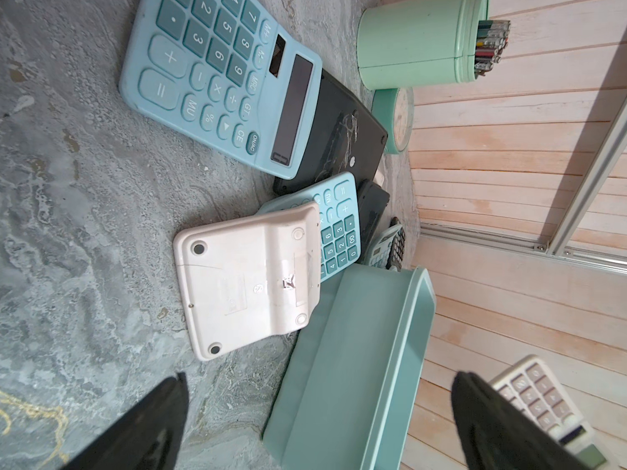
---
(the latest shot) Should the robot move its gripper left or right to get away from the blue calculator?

right

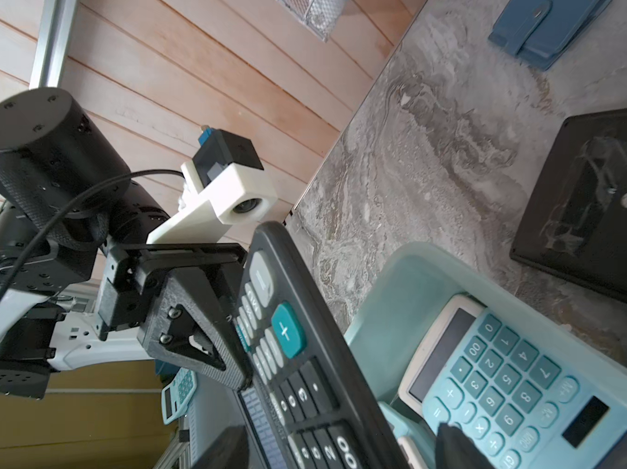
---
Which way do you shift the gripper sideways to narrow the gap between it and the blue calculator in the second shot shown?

right

